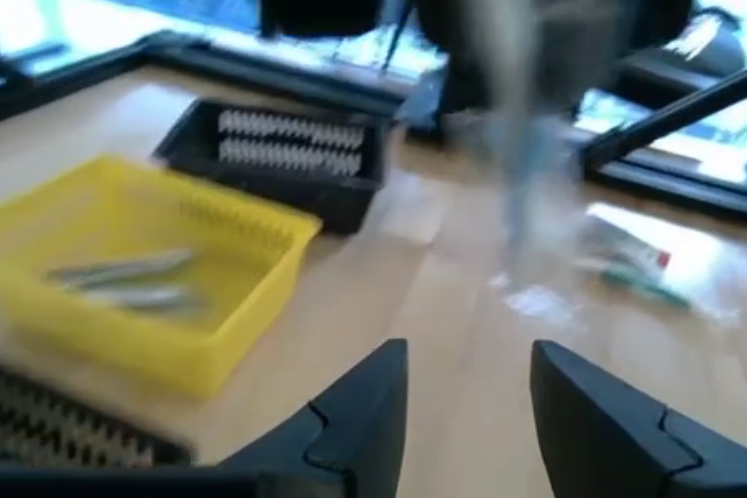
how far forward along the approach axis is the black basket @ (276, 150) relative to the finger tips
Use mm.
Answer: approximately 360 millimeters
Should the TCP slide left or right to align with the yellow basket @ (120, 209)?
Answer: left
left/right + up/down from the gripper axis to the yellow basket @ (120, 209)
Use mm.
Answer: left 202 millimeters, down 24 millimeters
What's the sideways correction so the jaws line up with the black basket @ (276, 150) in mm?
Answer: left 132 millimeters
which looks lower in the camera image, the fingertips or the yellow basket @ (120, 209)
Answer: the fingertips
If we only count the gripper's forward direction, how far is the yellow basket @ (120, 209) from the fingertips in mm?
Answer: approximately 233 millimeters
